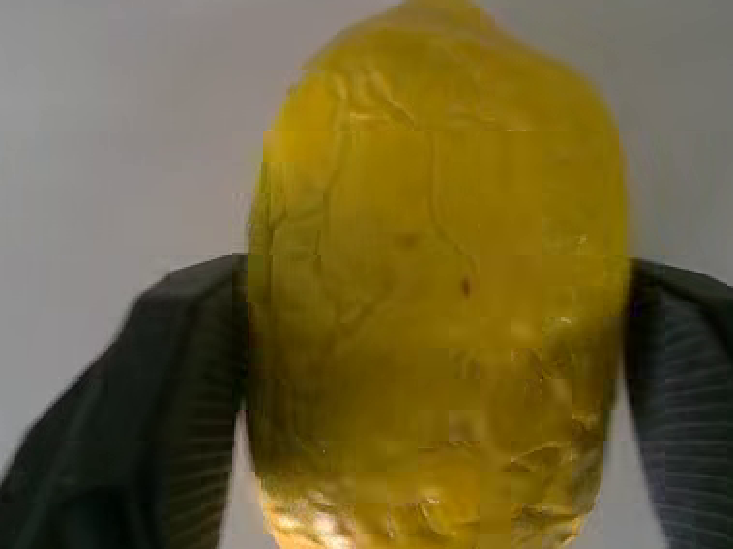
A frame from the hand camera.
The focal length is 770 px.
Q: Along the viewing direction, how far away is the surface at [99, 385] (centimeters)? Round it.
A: 7
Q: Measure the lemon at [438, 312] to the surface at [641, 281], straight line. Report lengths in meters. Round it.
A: 0.03
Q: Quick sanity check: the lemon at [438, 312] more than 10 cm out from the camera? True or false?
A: False.
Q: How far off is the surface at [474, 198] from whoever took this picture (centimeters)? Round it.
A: 8
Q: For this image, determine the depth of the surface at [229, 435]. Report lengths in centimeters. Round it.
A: 8
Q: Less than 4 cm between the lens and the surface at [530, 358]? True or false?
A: False.
